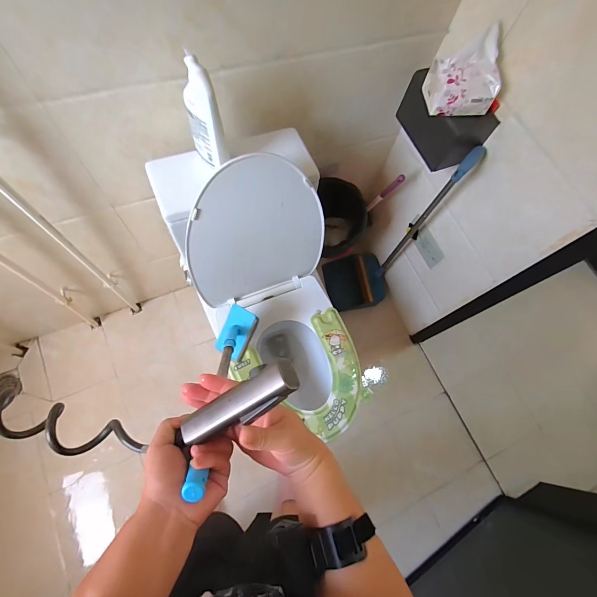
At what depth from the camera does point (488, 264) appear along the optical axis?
944mm

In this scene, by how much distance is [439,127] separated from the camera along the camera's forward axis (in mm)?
765

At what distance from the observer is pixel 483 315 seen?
1504 mm

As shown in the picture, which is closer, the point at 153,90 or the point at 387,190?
the point at 153,90

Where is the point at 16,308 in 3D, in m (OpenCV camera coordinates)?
(-0.939, 0.037, 1.102)

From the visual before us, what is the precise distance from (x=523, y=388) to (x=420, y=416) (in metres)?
0.51

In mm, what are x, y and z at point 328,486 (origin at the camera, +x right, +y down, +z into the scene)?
(33, 203, 340)

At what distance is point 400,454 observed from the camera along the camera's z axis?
4.026ft

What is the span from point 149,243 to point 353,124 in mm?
760

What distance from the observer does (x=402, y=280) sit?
134.8cm

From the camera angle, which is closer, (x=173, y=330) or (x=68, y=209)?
(x=68, y=209)

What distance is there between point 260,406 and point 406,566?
1.16 meters

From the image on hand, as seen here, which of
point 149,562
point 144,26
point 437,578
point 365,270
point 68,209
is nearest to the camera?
point 149,562

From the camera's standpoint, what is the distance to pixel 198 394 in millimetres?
340

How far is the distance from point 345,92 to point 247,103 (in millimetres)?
267

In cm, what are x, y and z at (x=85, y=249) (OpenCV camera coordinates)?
(-60.1, -13.5, 93.5)

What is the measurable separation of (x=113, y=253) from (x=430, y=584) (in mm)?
1508

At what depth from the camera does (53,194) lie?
75.3cm

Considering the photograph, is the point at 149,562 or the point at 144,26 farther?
the point at 144,26

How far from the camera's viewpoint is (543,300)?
1.40 meters

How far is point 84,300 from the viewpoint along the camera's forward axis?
118.9 cm

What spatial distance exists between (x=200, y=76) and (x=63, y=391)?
3.898ft

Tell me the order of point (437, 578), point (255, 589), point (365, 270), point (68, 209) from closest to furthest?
point (255, 589) < point (68, 209) < point (437, 578) < point (365, 270)
